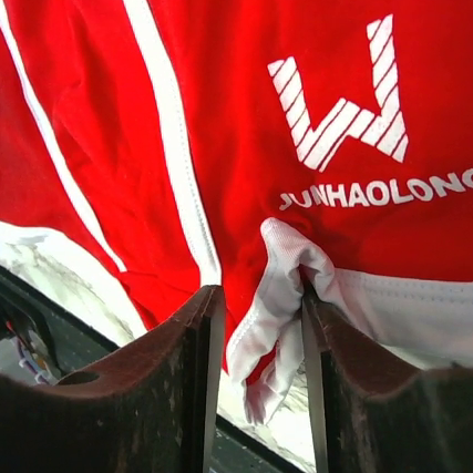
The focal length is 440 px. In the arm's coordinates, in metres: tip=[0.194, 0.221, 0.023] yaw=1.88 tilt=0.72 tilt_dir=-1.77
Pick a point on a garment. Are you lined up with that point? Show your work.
Garment: pixel (403, 139)
Spot straight below the gripper: (263, 296)
Error right in the picture ~ 0.042 m
Error up in the picture ~ 0.062 m
Picture right, in the arm's axes = (cos(yaw), sin(yaw)) = (cos(1.88), sin(1.88)) = (-0.304, 0.953)
Picture up, in the arm's axes = (-sin(yaw), cos(yaw)) = (-0.953, -0.304)
Move = error right * picture right + error up * picture up = 0.042 * (-0.304, 0.953) + 0.062 * (-0.953, -0.304) = (-0.072, 0.021) m
New position = tip + move = (0.194, 0.221) + (-0.072, 0.021) = (0.122, 0.242) m
Distance to move = sqrt((-0.072)**2 + 0.021**2) = 0.075 m
Lined up (within 0.02 m)? 0.075 >= 0.02, so no
